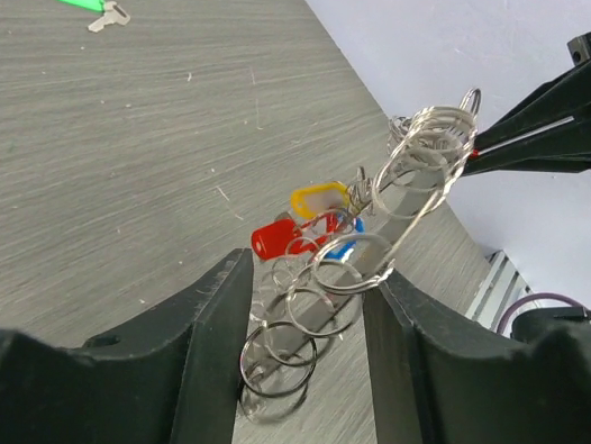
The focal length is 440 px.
Q: What is the distance between the camera and the point at x=174, y=47? Use centimeters.
A: approx. 45.7 cm
Q: What's the depth to the point at x=88, y=188? Use centimeters.
A: approx. 32.8 cm
Q: What's the distance from my viewpoint to the point at x=506, y=126? Use centimeters.
A: approx. 20.8 cm
Q: Depth to the point at x=325, y=78, please. Use centimeters.
A: approx. 62.4 cm
Q: i need the depth for the point at x=25, y=392
Use centimeters.
A: approx. 3.8 cm
